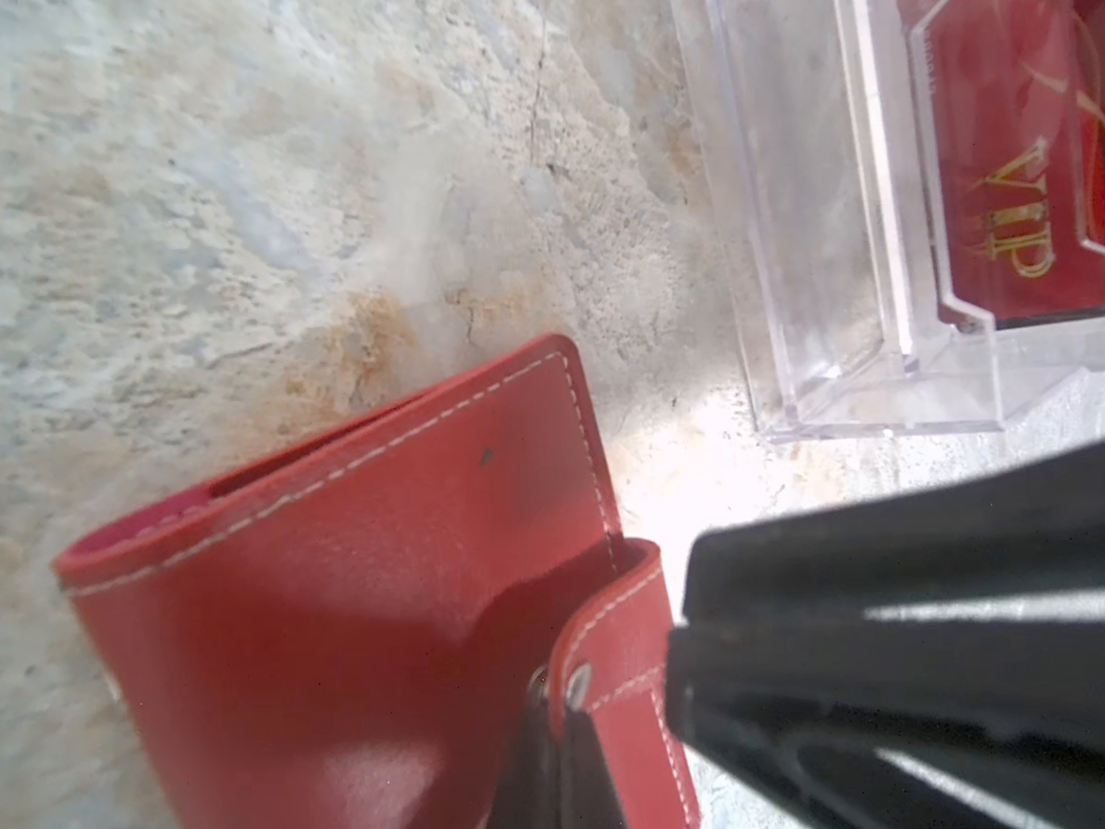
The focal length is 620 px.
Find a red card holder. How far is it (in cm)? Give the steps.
Location: (328, 611)
Endpoints: (169, 799), (665, 587)
Span in pixels = √((665 - 169)² + (799 - 587)²) = 539 px
True span ≈ 8.3 cm
Distance from the camera = focal length · true span / span in pixels = 620 · 8.3 / 539 = 9.5 cm
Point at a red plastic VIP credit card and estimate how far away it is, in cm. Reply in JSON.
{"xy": [1077, 31], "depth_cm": 12.8}
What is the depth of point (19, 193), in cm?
7.3
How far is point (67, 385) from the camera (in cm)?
7.6
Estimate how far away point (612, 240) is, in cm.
12.5
